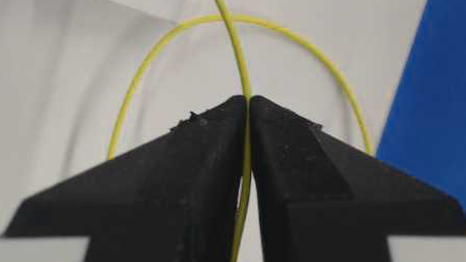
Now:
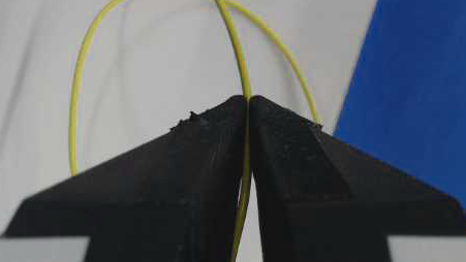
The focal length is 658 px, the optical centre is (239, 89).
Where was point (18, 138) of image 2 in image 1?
hidden
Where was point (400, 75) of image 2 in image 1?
[430, 158]
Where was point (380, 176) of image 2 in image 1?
on the gripper
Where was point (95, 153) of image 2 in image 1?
hidden
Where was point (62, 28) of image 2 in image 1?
[50, 126]
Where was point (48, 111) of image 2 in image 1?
hidden
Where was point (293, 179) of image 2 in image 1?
on the gripper
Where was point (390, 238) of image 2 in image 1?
on the gripper
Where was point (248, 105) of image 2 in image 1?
on the gripper
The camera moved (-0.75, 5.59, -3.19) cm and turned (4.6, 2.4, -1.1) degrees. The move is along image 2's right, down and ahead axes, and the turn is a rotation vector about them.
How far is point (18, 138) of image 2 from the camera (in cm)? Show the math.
Same point in image 1: hidden, so can't triangulate
Estimated depth: about 26.6 cm
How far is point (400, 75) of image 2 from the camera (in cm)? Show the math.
Same point in image 1: (430, 158)
Lens distortion: small
With the camera's turn undone = (430, 158) rotated by (-4.6, -2.4, 1.1) degrees = (401, 214)
Disparity in y = 214 - 75 = 139 px
Pixels from centre = 214 - 89 = 125 px
Depth = (focal length * move down - pixels from centre * move ahead) / disparity = (658 * 5.59 - 125 * (-3.19)) / 139 = (3678.22 - (-398.75)) / 139 = 4076.97 / 139 = 29.3 cm
